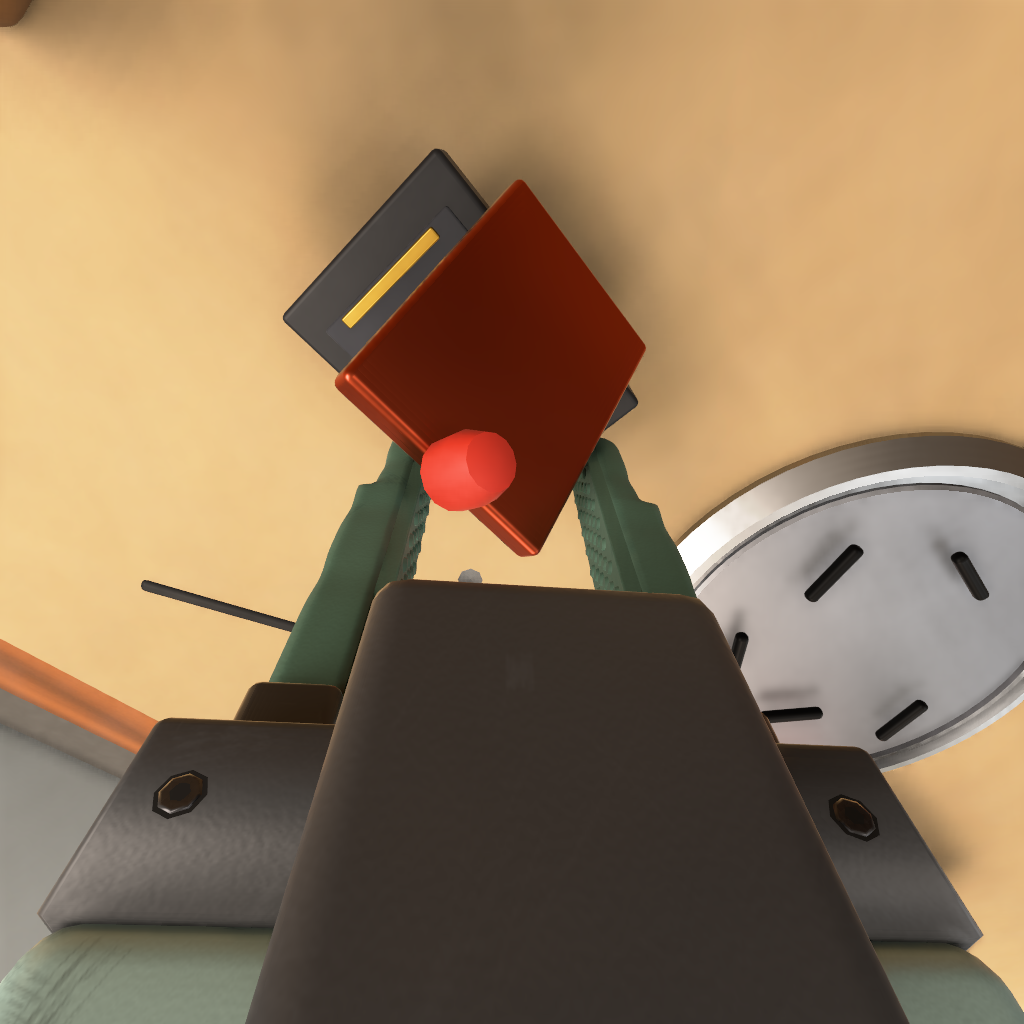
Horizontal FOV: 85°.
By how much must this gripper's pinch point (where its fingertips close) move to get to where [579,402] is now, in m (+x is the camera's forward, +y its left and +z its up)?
(-0.020, -0.020, 0.012)

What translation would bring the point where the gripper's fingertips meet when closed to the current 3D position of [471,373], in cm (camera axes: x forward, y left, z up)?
(-4.1, 0.7, 1.5)

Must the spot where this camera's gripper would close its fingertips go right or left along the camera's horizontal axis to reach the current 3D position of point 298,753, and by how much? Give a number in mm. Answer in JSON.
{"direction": "left", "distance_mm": 21}

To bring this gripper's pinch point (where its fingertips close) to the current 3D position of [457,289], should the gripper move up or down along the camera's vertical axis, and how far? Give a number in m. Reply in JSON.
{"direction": "up", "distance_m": 0.034}

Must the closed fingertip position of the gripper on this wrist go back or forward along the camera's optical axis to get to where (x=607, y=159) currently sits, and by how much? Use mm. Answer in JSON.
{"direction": "forward", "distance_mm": 29}

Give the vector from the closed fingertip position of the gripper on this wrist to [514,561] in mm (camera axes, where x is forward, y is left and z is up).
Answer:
(121, -3, -42)

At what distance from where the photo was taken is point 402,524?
117 millimetres

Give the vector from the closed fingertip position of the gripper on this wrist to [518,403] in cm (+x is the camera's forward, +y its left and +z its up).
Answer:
(-3.3, -0.3, 1.0)

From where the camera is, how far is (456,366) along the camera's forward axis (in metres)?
0.125

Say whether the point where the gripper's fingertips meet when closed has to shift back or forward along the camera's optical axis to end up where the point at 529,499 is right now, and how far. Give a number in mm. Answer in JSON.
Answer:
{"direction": "back", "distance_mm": 35}

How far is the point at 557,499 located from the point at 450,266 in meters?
0.059

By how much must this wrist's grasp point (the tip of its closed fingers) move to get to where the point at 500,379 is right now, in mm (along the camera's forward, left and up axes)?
(-36, 1, 15)

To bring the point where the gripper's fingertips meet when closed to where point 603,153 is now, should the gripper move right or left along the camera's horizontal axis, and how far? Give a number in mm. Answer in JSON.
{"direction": "right", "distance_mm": 34}

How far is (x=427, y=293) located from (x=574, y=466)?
0.054 m

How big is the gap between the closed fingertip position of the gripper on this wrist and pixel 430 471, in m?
0.059

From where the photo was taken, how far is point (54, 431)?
245 millimetres

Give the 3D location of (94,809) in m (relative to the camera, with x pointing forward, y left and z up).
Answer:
(1.470, 1.095, -0.780)

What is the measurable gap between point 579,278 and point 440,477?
80 mm

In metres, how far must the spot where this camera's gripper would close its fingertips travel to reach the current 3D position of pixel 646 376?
0.101

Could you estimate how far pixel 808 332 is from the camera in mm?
230
